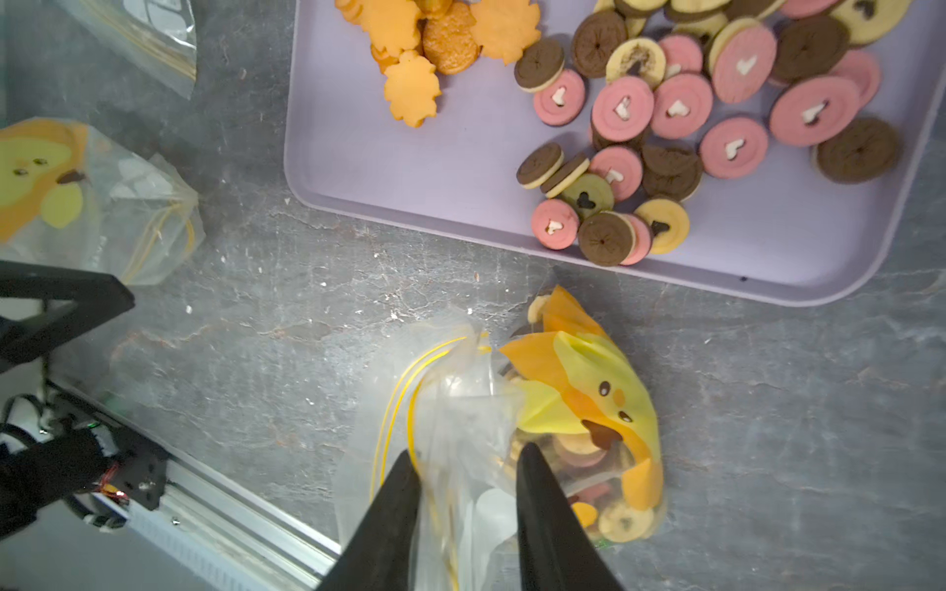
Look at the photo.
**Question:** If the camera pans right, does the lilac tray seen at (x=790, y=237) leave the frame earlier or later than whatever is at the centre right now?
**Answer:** later

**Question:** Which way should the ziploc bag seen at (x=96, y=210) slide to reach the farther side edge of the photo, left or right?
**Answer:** right

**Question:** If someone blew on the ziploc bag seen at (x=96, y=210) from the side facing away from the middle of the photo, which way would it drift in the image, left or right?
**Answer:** right

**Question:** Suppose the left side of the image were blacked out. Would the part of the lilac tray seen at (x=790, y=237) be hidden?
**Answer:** no

